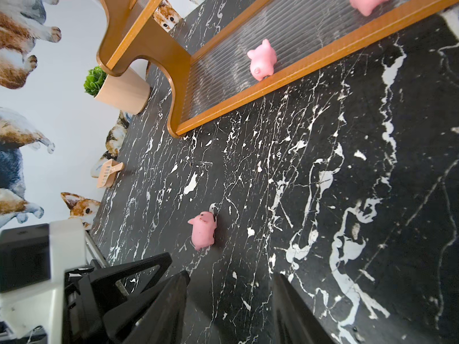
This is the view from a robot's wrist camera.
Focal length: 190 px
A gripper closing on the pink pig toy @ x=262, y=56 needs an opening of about 3.5 centimeters.
